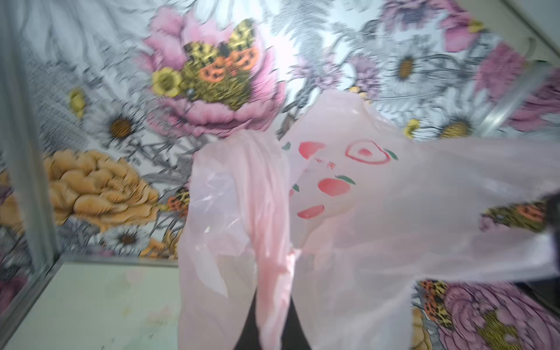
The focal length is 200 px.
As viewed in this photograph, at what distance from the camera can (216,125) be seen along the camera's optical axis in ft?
1.596

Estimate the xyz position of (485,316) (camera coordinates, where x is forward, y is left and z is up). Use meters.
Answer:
(0.620, -0.668, -0.433)

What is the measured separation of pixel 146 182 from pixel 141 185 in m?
0.017

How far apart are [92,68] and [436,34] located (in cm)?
78.5

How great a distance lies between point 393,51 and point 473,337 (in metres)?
0.854

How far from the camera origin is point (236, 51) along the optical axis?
1.370 ft

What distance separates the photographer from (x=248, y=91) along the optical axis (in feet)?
1.520

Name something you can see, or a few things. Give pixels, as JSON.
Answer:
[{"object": "bag", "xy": [378, 212]}]

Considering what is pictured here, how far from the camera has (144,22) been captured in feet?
1.176

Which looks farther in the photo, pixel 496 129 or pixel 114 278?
pixel 496 129

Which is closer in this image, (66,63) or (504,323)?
(66,63)

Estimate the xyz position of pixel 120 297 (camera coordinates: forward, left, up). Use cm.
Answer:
(54.3, 42.6, -33.2)

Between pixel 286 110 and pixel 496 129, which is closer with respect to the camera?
pixel 286 110

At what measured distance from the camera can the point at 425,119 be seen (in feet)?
2.050

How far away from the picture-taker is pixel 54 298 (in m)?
0.493

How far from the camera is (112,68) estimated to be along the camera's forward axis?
15.11 inches

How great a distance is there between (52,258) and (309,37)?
0.877m

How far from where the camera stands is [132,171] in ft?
1.648
